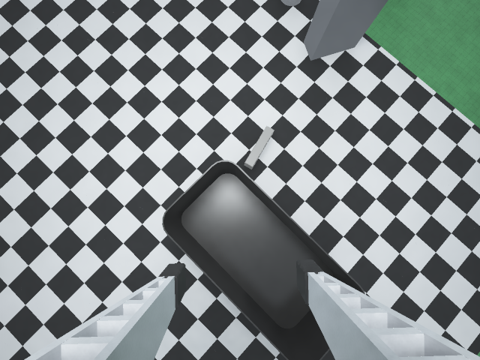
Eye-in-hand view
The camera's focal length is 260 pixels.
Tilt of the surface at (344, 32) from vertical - 0°
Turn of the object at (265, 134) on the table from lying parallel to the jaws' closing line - 58°
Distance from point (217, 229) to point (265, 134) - 0.18 meters
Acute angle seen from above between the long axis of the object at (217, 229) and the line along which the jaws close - 46°
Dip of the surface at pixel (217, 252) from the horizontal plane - 0°
